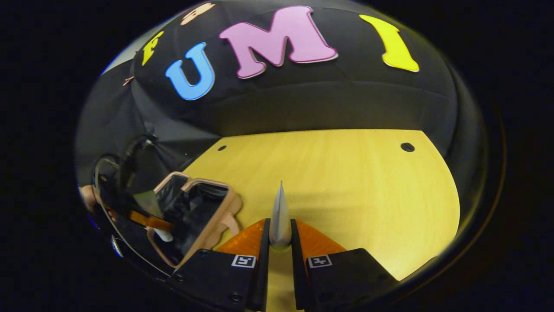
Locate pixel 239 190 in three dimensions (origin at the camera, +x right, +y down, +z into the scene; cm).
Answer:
(-12.0, 10.8, 41.4)

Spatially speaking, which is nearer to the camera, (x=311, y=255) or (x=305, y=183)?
(x=311, y=255)

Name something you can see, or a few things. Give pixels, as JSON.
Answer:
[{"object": "thin silvery packet", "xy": [280, 216]}]

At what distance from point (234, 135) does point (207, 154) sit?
20.7 centimetres

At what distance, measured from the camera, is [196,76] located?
44.7 cm

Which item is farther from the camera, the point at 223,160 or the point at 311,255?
the point at 223,160

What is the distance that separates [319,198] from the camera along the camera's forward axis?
304 millimetres

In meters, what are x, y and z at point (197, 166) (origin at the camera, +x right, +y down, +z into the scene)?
(-0.428, 0.042, 0.651)

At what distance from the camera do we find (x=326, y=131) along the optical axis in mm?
551

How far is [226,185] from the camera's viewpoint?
317 millimetres

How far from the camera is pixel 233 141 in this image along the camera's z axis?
0.757m

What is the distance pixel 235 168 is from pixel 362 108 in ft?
1.802

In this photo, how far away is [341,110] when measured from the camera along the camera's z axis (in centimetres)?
45.5

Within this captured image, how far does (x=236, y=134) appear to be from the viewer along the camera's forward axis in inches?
30.35

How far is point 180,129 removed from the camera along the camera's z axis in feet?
2.477

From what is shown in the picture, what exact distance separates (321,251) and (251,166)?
45.1cm

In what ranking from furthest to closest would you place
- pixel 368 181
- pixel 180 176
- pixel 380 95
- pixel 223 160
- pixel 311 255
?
pixel 223 160, pixel 180 176, pixel 380 95, pixel 368 181, pixel 311 255

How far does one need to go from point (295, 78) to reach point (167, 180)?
706 millimetres
